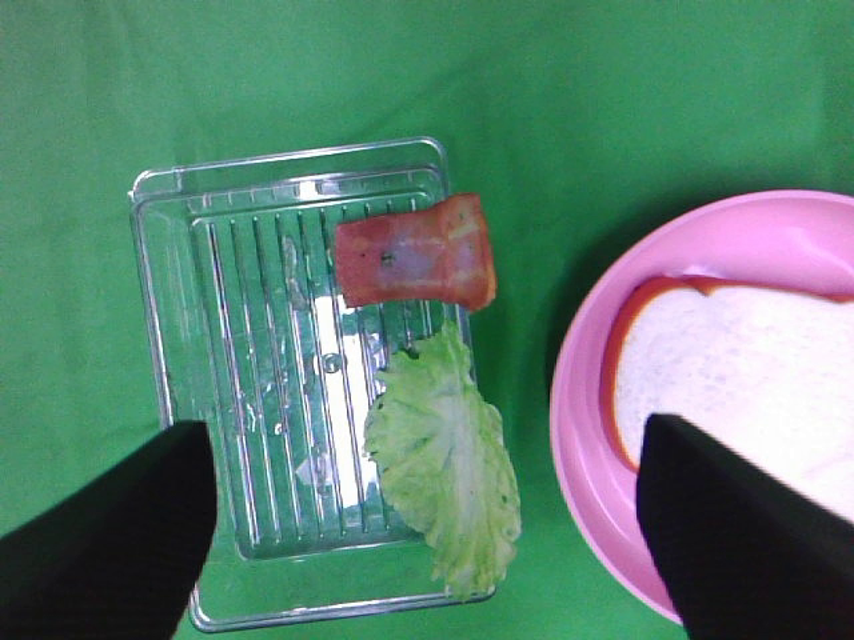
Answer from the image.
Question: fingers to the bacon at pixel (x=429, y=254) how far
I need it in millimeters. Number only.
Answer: 196

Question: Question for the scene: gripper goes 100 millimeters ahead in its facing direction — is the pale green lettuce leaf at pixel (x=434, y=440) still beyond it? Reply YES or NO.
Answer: YES

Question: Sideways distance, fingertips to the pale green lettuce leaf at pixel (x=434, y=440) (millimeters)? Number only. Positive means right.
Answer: 7

